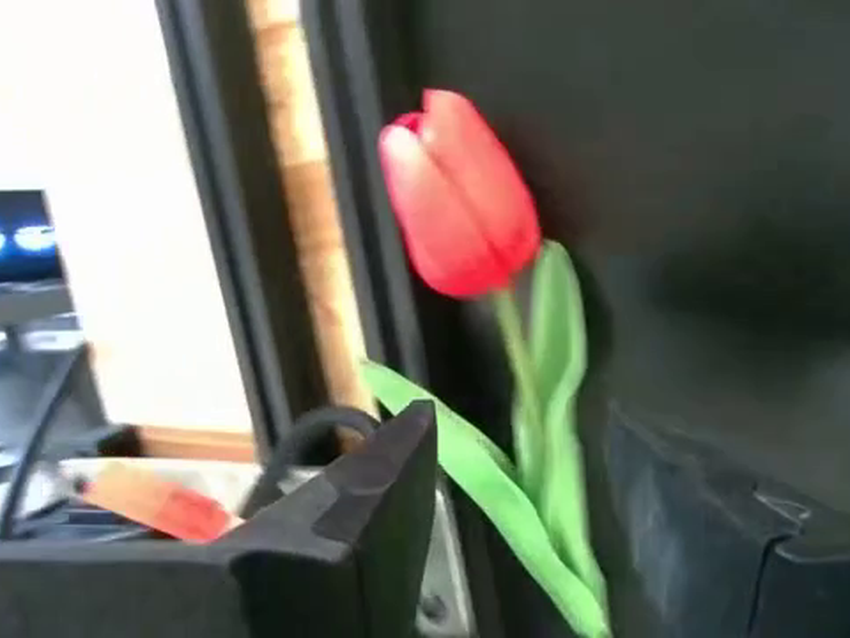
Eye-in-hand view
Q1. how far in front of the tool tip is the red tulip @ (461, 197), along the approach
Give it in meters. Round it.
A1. 0.04 m

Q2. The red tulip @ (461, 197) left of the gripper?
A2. Yes

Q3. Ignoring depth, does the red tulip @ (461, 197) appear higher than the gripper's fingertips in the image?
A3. Yes

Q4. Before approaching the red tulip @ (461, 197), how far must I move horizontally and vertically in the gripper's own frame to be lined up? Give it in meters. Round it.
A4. Left 0.01 m and up 0.04 m

